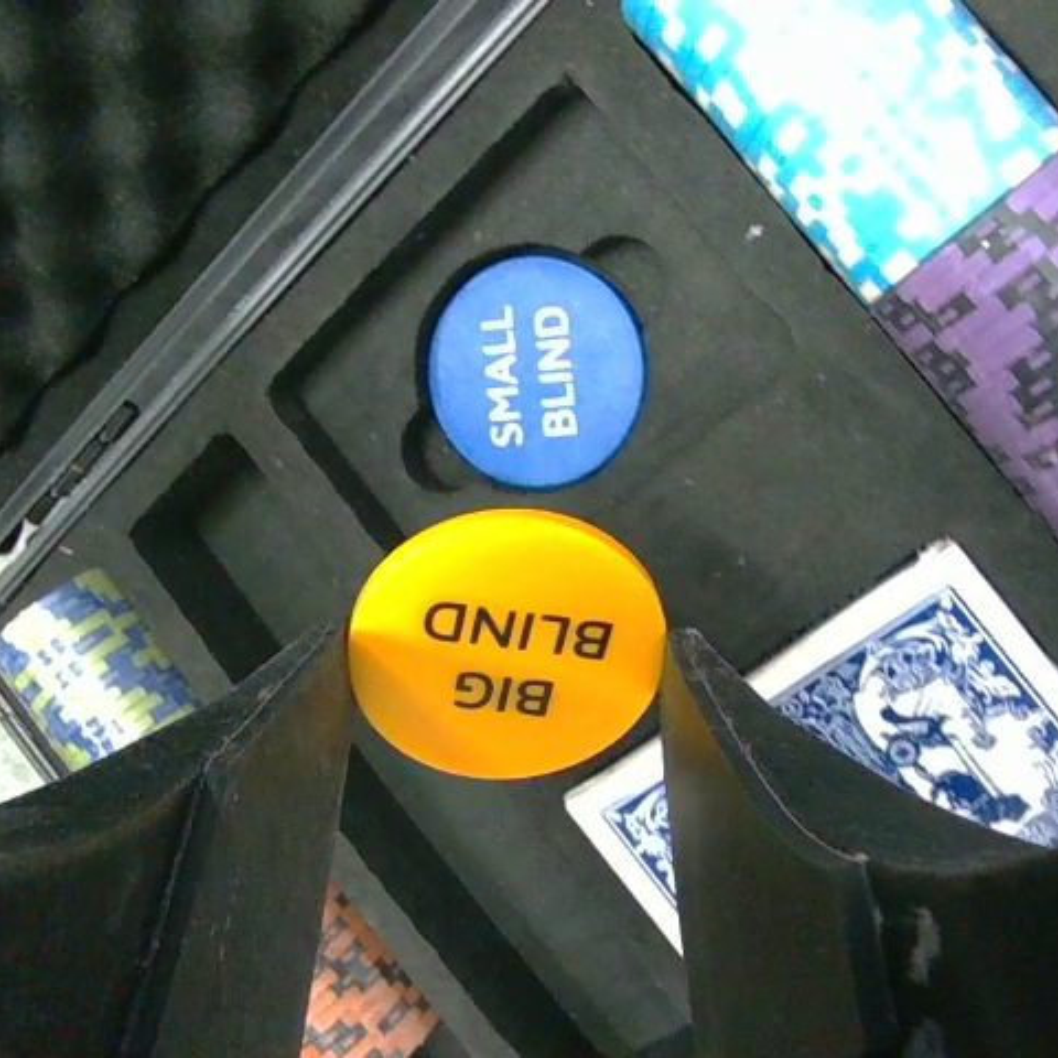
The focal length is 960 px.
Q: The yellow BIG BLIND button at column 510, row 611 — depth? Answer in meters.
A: 0.138
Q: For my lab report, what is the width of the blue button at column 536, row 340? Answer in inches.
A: 1.9
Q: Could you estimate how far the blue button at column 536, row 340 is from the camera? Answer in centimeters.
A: 19.9
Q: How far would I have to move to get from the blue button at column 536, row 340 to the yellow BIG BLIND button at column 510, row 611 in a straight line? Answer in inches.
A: 3.1
